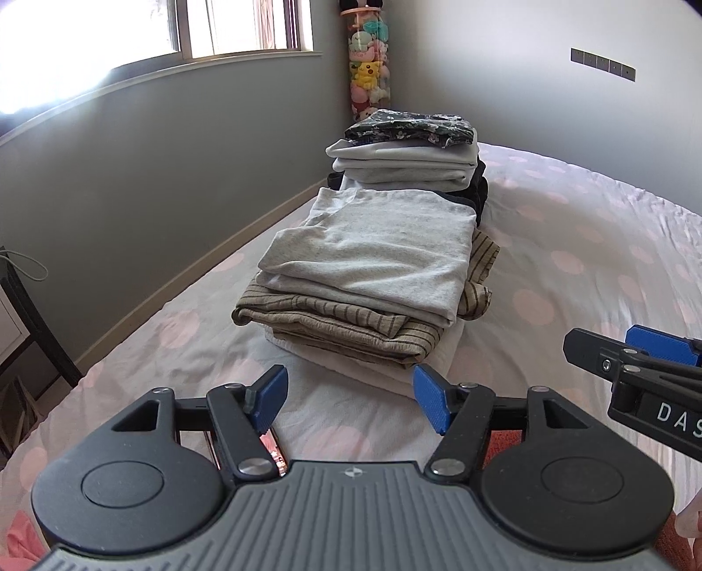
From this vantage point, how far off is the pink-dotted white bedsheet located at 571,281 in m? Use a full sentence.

The z-distance from the camera to the pink-dotted white bedsheet located at 571,281 is 0.492m.

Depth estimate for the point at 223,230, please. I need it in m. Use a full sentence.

The z-distance from the camera to the point at 223,230 is 1.461m.

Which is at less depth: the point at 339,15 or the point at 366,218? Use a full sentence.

Between the point at 339,15 and the point at 366,218, the one that comes first in depth is the point at 366,218.

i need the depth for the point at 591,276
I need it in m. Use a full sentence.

From where the picture was taken, the point at 591,276 is about 0.499m away.

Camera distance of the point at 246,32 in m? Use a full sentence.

Relative to the camera, the point at 246,32 sits at a depth of 1.283m.

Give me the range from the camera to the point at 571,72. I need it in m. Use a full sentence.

The point at 571,72 is at a depth of 1.291m.

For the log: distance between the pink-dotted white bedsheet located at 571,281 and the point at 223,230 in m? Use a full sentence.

The distance from the pink-dotted white bedsheet located at 571,281 to the point at 223,230 is 1.427m.

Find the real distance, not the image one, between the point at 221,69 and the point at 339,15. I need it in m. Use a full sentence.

The real-world distance between the point at 221,69 and the point at 339,15 is approximately 1.067m.

